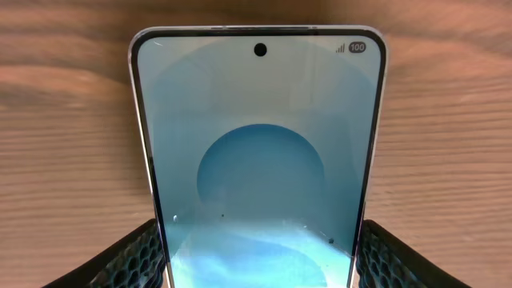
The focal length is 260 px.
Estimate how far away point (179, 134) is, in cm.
7.6
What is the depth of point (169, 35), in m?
0.07
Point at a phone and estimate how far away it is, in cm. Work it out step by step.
Pixel: (258, 95)
Endpoints: (145, 157), (371, 156)
Size in the image = sqrt((371 - 145)^2 + (157 - 156)^2) = 226 px
Physical size: about 6.9 cm
Depth = focal length * physical size / size in the image = 260 * 6.9 / 226 = 7.9 cm
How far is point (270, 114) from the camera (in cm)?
7.5
